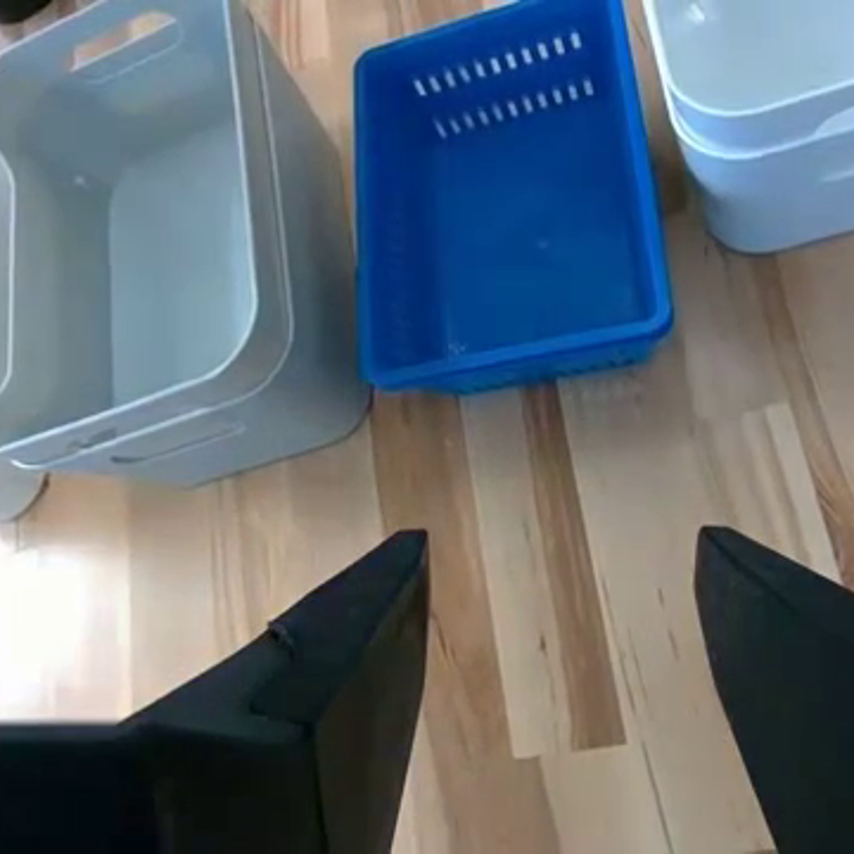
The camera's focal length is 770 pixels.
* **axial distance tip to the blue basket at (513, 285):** 25.0 centimetres
